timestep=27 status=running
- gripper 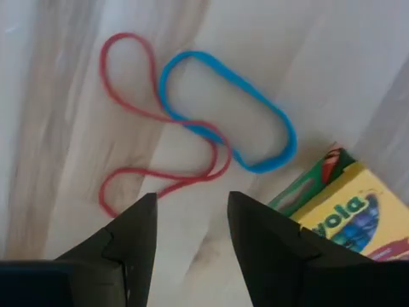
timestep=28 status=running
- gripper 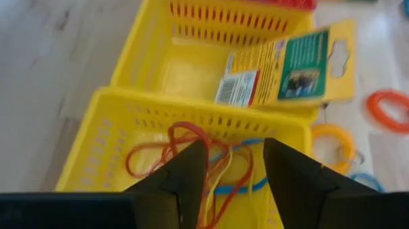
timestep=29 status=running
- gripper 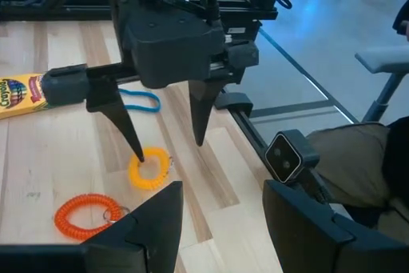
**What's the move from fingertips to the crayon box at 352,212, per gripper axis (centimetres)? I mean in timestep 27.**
7.6 to the right; 1.4 down; 1.6 forward

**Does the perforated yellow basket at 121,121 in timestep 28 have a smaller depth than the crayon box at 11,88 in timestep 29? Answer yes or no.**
yes

